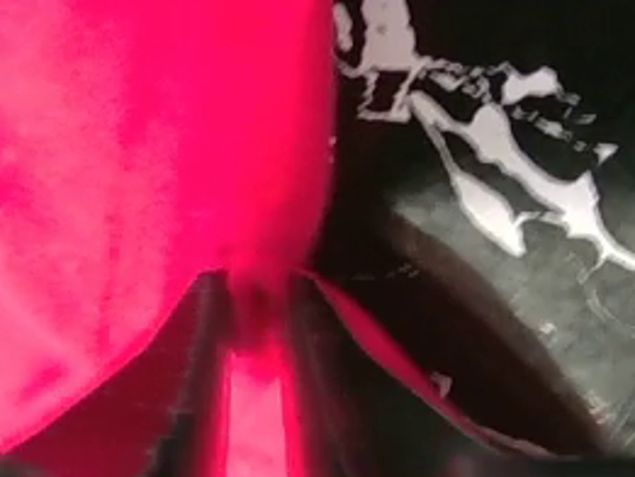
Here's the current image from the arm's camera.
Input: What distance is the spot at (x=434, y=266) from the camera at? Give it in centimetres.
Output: 15.8 centimetres
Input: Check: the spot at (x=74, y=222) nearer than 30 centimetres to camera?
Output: yes
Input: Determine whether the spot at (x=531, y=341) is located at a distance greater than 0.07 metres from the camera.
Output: yes
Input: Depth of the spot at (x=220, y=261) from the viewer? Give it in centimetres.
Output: 16.8 centimetres
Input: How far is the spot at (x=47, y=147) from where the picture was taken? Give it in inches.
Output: 6.6 inches
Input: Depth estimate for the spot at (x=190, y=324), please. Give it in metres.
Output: 0.119 metres
